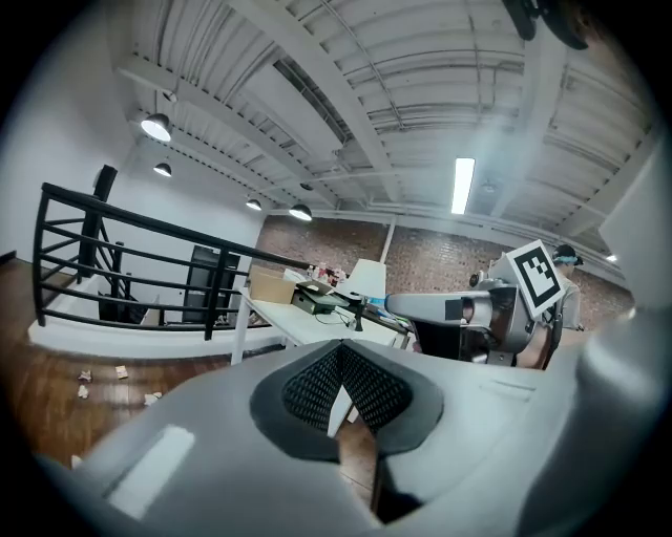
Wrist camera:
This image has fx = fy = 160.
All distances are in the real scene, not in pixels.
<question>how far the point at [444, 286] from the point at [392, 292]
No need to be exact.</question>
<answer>~108 centimeters</answer>
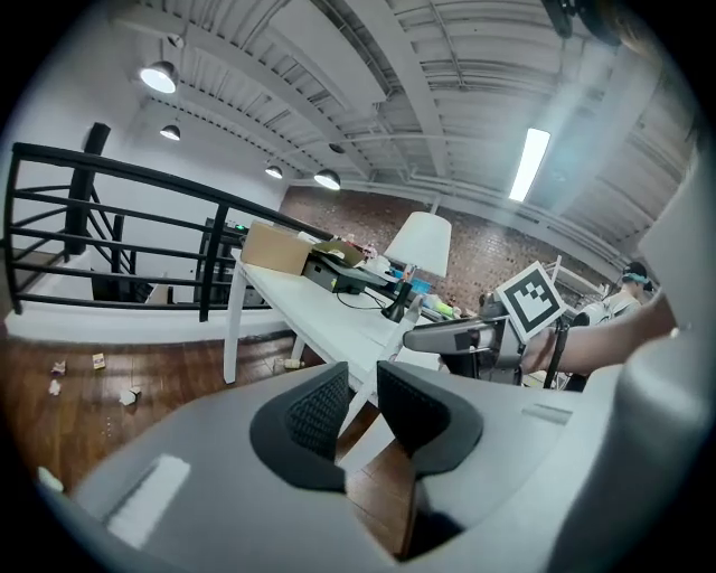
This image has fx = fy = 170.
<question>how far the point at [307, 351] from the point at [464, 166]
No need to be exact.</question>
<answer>~352 centimeters</answer>
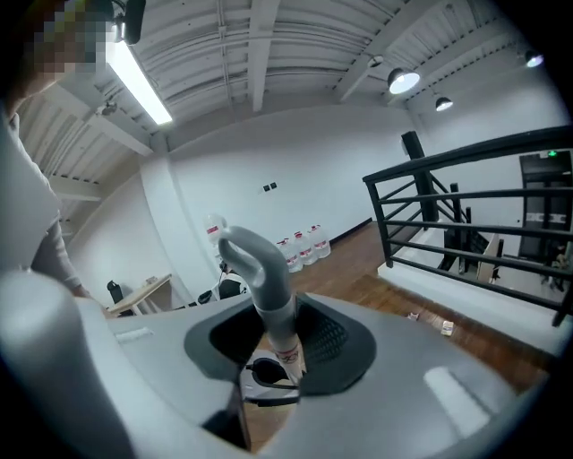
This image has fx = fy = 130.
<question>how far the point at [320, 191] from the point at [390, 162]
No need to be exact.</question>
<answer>~218 centimeters</answer>
